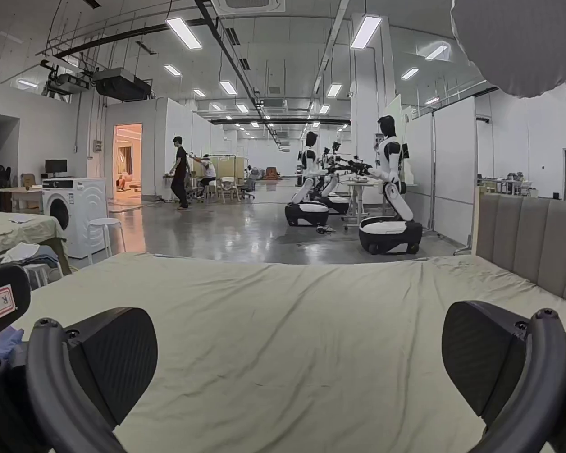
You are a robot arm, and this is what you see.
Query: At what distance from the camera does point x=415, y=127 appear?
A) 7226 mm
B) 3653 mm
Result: B) 3653 mm
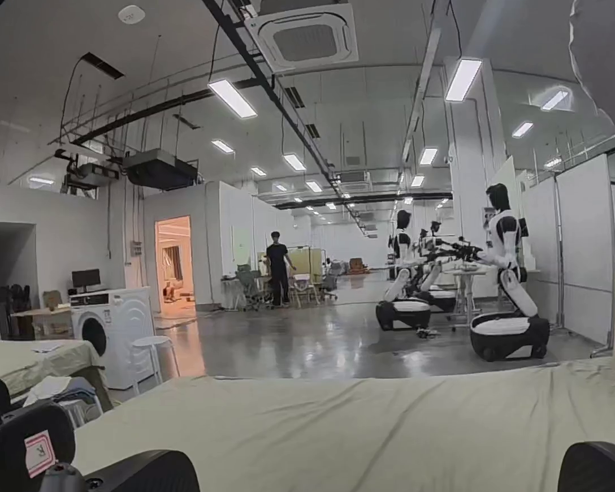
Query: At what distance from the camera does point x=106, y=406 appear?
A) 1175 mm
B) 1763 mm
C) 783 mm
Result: B) 1763 mm
